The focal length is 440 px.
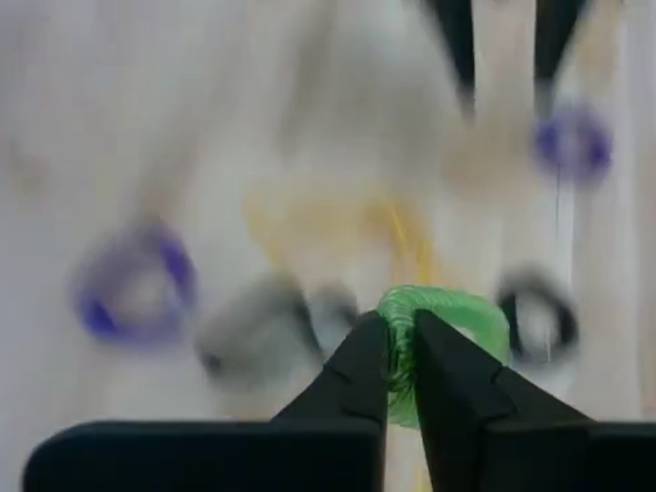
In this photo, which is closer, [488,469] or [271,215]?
[488,469]

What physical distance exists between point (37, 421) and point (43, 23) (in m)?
0.219

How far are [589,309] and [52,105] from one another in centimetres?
31.0

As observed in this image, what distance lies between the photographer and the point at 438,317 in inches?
3.91

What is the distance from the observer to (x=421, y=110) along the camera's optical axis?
0.279 metres

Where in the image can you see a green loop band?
(458, 304)

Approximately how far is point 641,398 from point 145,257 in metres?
0.267

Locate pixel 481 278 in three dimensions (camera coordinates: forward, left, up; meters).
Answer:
(0.235, -0.084, -0.017)

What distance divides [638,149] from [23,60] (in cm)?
38.3

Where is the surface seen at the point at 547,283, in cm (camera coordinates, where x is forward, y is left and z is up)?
(23.9, -12.3, -2.1)

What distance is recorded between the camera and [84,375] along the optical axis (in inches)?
7.82

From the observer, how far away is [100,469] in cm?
3.7

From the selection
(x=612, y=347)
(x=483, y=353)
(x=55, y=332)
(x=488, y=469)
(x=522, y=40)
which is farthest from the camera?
(x=522, y=40)

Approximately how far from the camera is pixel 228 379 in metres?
0.204

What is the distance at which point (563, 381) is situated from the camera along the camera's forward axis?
222 millimetres

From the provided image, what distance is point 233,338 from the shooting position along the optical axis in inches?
8.29

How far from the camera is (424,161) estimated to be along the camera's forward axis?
264 millimetres

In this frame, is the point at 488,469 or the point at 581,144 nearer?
the point at 488,469
